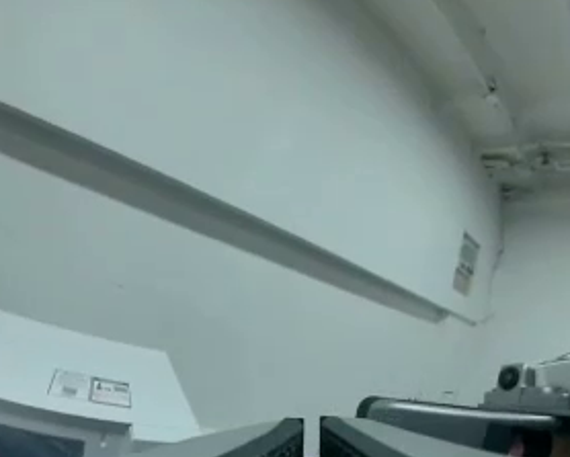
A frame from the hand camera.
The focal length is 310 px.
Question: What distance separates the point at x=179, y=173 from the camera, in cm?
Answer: 127

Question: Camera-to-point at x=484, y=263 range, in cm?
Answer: 292

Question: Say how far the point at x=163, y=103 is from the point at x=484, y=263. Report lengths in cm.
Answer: 327

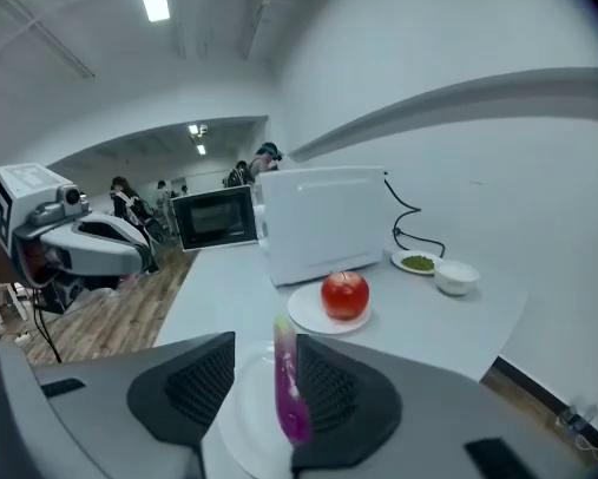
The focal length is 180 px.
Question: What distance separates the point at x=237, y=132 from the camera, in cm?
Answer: 393

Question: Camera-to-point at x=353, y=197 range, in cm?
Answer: 39

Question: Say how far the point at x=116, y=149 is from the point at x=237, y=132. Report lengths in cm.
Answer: 320

